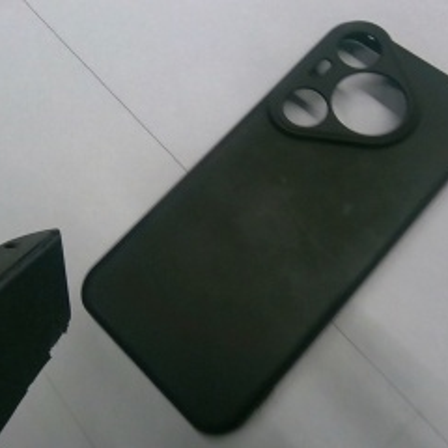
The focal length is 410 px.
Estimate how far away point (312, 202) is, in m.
0.151
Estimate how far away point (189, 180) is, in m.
0.158
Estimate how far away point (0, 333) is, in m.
0.068
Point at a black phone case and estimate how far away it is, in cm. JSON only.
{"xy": [221, 284], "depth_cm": 14.5}
